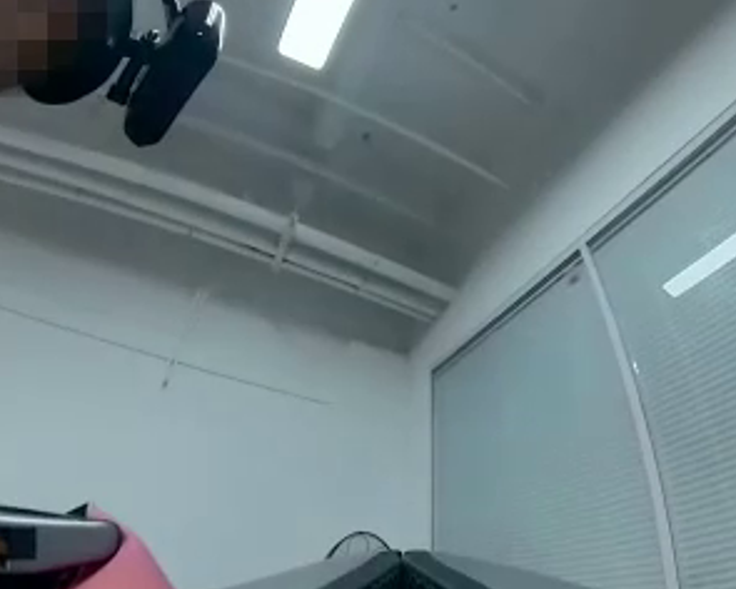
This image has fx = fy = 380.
distance from the surface at [325, 465] to the surface at [270, 555] is roughly 0.47 meters
The surface at [395, 285] has a depth from the camera of 2.02 meters.
Comparing the surface at [605, 173] and the surface at [325, 465], the more distant object is the surface at [325, 465].
The 3D distance between the surface at [605, 173] and the surface at [310, 230] comes to 1.26 meters.
The surface at [180, 455] sits 1.43 meters from the camera.
For the surface at [527, 515] versus the surface at [310, 230], the deeper object is the surface at [310, 230].
In camera coordinates, the surface at [270, 555] has a depth of 1.30 meters.
